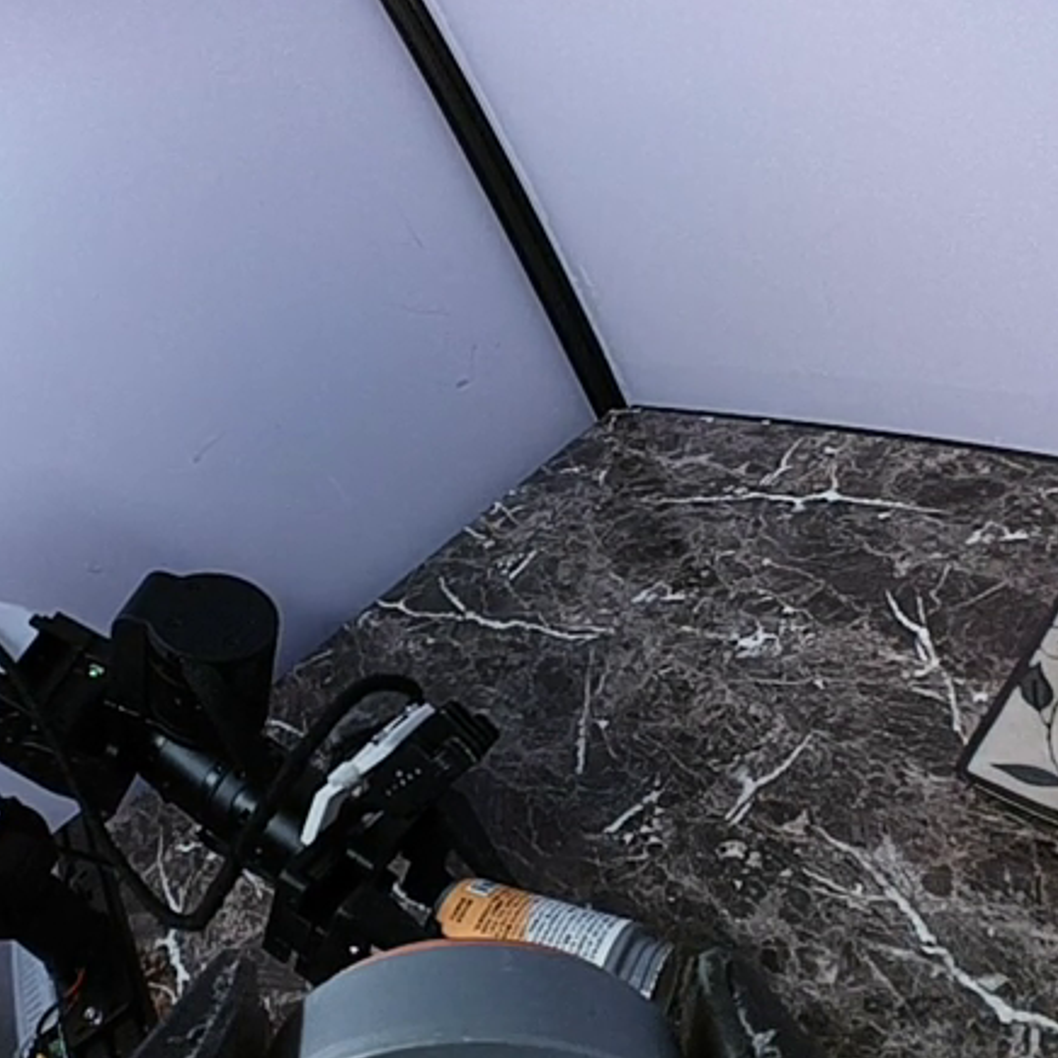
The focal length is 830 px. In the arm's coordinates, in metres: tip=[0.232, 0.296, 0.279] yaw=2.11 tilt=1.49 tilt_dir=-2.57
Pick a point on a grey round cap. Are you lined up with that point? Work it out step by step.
Grey round cap: at (469, 1039)
Where the gripper would land if lowered vertically: (479, 996)
Error right in the image ≈ 0.007 m
Error up in the image ≈ -0.015 m
Image right, in the arm's axes = (cos(yaw), sin(yaw)) = (cos(2.11), sin(2.11)) = (-0.513, 0.858)
Image up, in the arm's axes = (-sin(yaw), cos(yaw)) = (-0.858, -0.513)
Move = error right × image right + error up × image up = 0.007 × (-0.513, 0.858) + (-0.015) × (-0.858, -0.513) = (0.009, 0.014) m
Goal = tip + move = (0.232, 0.296) + (0.009, 0.014) = (0.241, 0.310) m
Distance to move = √(0.009² + 0.014²) = 0.017 m
Lined up (within 0.02 m)? 0.017 < 0.02, so yes
